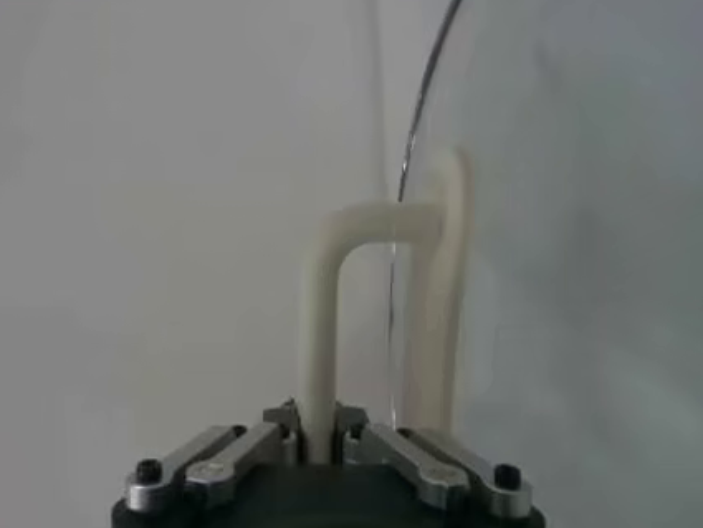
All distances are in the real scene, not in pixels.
What distance is there between point (126, 421) and point (308, 24)?
0.363m
Along the viewing direction, how far away is point (121, 429)?
0.447m
What's the 3D distance point (30, 255) to point (123, 393)?
0.137m
